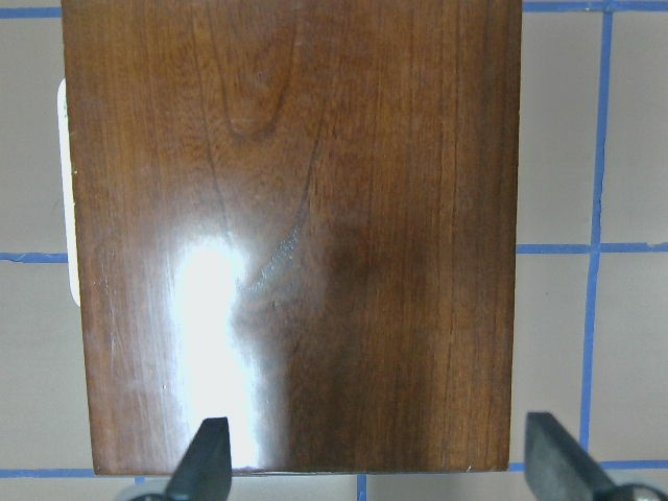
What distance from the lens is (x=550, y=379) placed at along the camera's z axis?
1.708ft

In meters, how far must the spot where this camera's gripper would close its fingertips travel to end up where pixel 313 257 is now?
0.140

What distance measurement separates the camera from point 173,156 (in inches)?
11.01

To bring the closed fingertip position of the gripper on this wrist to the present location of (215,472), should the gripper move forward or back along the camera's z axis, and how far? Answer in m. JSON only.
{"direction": "back", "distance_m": 0.030}

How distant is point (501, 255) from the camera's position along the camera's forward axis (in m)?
0.287

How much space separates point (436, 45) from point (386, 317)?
0.525 ft

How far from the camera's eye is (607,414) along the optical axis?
52.6 centimetres

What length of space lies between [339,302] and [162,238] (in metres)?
0.111

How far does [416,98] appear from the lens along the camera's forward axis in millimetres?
278

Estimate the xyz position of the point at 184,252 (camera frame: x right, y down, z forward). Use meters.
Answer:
(-0.090, 0.000, 0.286)

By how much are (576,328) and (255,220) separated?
1.290 ft

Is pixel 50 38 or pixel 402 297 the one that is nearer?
pixel 402 297

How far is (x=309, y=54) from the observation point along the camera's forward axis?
0.275 m

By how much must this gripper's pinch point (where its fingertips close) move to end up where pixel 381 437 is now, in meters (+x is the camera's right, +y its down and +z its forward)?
(0.015, 0.057, 0.139)

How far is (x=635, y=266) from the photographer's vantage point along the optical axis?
50.8 centimetres

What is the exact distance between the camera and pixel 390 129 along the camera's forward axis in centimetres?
27.9

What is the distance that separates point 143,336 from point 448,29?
0.252 metres

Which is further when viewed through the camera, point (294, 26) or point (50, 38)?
point (50, 38)

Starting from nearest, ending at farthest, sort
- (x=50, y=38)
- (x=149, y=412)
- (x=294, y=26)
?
1. (x=294, y=26)
2. (x=149, y=412)
3. (x=50, y=38)

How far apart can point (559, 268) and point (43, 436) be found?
0.580 m

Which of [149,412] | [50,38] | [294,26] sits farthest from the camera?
[50,38]

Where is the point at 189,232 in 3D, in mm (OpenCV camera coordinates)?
(-87, -12, 284)

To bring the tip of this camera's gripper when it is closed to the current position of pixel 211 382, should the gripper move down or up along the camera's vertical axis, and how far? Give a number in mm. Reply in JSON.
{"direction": "down", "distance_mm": 22}

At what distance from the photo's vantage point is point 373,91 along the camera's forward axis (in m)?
0.277

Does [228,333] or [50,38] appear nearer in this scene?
[228,333]

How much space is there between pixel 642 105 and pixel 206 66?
44.2 cm

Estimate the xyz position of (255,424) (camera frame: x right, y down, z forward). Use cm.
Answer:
(-5.0, 10.6, 29.8)
